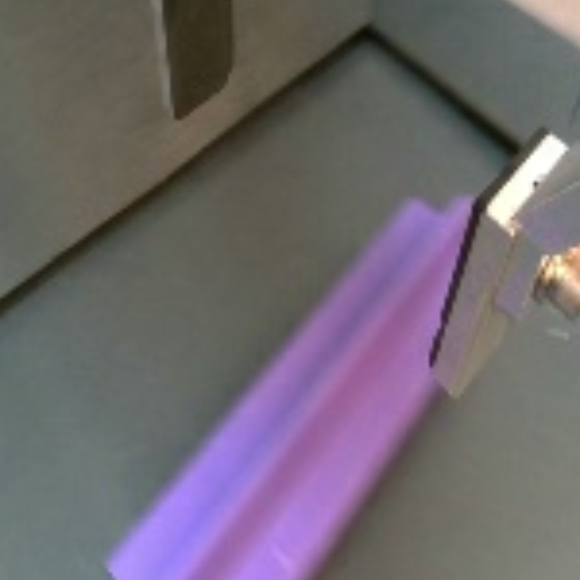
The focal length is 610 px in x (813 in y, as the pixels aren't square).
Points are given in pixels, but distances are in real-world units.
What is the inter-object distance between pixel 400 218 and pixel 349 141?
7.0 cm

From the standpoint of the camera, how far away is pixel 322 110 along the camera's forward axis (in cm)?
30.3

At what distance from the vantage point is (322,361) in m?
0.198

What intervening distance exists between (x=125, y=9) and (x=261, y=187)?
80 millimetres

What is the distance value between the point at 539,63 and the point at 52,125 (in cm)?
21.4

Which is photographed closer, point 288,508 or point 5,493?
point 288,508

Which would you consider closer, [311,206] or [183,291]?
[183,291]

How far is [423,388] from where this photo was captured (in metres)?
0.197

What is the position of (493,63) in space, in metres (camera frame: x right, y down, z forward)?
(0.096, -0.080, 0.293)

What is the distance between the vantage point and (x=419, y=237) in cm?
22.5

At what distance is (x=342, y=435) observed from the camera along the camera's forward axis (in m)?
0.187

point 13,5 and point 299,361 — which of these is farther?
point 13,5

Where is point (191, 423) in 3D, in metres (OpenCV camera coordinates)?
(-0.036, 0.036, 0.218)

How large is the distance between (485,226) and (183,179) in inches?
7.42

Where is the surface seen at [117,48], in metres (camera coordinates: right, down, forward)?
(-0.072, -0.075, 0.252)

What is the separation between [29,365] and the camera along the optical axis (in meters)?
0.227

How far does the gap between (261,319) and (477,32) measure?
154 millimetres

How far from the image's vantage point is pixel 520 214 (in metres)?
0.106

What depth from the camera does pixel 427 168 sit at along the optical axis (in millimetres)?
286

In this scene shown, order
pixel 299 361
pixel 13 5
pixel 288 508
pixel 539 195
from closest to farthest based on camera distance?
pixel 539 195, pixel 288 508, pixel 299 361, pixel 13 5

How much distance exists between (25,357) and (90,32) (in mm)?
101

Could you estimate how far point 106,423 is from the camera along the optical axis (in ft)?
0.709

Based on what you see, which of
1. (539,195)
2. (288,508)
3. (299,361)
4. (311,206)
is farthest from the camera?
(311,206)
